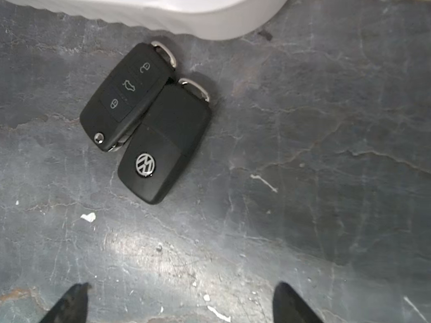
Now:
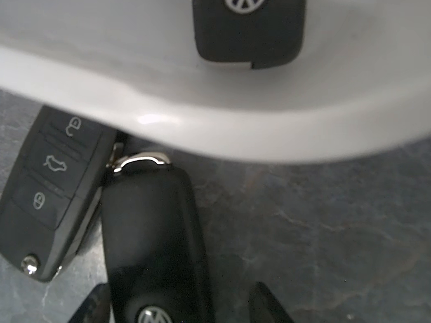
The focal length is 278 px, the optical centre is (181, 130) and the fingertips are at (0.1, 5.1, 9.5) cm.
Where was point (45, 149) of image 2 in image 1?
[126, 76]
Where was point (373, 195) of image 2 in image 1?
[311, 87]
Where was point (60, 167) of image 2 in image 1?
[131, 88]
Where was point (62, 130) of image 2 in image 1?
[138, 68]
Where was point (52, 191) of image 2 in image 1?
[123, 100]
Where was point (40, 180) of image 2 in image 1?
[118, 92]
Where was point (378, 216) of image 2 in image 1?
[315, 99]
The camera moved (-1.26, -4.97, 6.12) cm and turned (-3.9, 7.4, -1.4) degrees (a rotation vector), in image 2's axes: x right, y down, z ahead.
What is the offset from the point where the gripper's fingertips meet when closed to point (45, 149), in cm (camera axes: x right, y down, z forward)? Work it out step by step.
In image 1: (126, 76)
Lens distortion: small, but non-square pixels can throw off triangulation
Depth ~ 9.8 cm
Right of the camera = (x - centre x) * depth / focal length = (45 - 181) * 9.8 / 278 = -4.8 cm
Down from the camera = (y - centre y) * depth / focal length = (149 - 130) * 9.8 / 278 = 0.7 cm
From the fingertips = (right, down, depth) - fingertips = (-4.8, 0.7, 9.8) - (0.1, 5.1, 9.5) = (-4.9, -4.4, 0.3) cm
Would the fingertips close on that exact spot? no
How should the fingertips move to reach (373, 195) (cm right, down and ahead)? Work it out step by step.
In image 1: (311, 87)
Lens distortion: small
With the camera's turn undone = (311, 87) rotated by (3.9, -7.4, 1.4) degrees = (272, 73)
Disparity in y = 73 - 195 = -122 px
Pixels from centre = 73 - 130 = -57 px
Depth = (focal length * move down - pixels from centre * move ahead) / disparity = (278 * (-4.97) - (-57) * 6.12) / (-122) = (-1381.66 - (-348.84)) / (-122) = -1032.82 / (-122) = 8.5 cm
Right of the camera ~ 5.9 cm
Down from the camera ~ 1.8 cm
From the fingertips = (right, down, depth) - fingertips = (5.9, 1.8, 8.5) - (0.1, 5.1, 9.5) = (5.8, -3.3, -1.0) cm
Would the fingertips close on that exact spot? no
